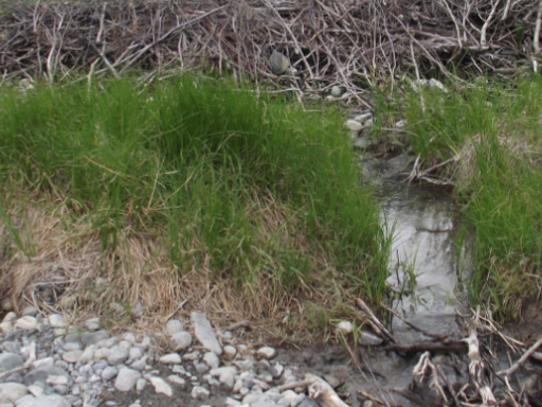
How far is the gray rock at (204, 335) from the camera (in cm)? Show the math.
Opposite edges: (194, 310), (215, 354)
True size ≈ 22.4 cm
Size in pixels = sqrt((215 - 194)^2 + (354 - 310)^2) = 49 px
Focal length ≈ 680 px
Depth = focal length * true size / size in pixels = 680 * 22.4 / 49 = 310.9 cm
